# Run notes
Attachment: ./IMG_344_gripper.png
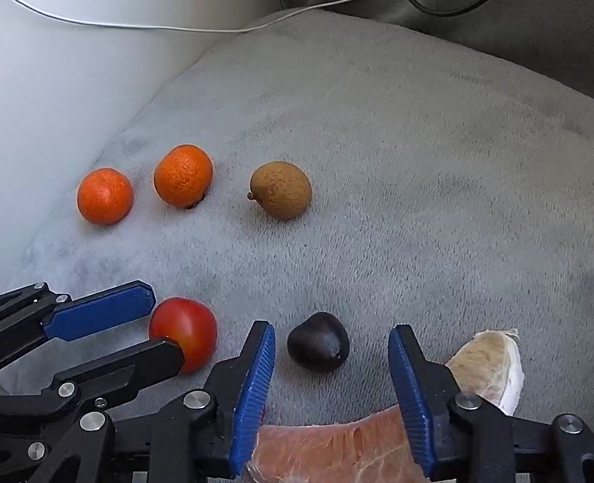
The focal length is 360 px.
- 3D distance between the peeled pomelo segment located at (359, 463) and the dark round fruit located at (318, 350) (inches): 1.8
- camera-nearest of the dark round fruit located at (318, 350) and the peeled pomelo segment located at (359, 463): peeled pomelo segment
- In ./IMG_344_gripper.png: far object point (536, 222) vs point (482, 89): point (482, 89)
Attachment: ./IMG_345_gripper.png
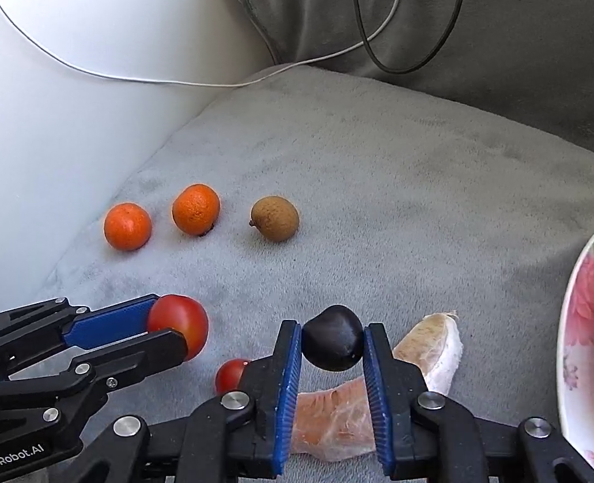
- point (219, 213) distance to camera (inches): 10.0
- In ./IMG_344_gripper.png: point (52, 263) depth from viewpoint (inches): 9.1
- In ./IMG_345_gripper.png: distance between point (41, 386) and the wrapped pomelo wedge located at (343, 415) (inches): 4.9
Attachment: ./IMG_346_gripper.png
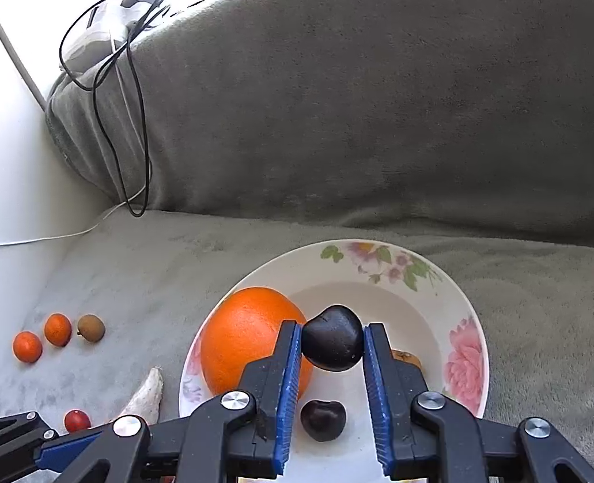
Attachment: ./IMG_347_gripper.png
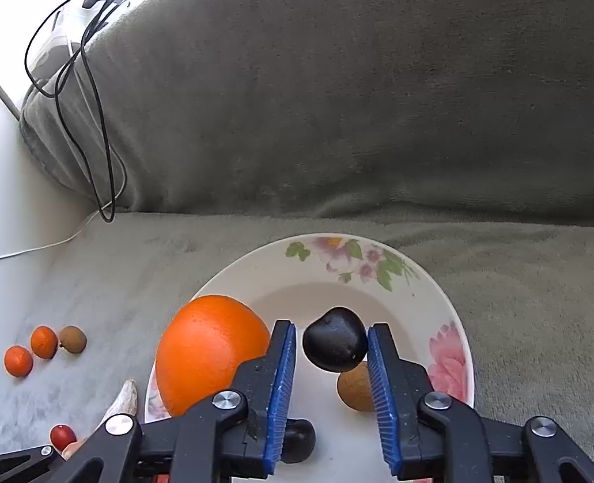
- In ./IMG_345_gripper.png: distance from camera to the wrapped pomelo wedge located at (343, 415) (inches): 5.2
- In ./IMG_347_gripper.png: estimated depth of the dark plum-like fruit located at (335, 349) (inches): 4.5
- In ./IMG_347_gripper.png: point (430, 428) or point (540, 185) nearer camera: point (430, 428)
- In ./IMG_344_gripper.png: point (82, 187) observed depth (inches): 8.2
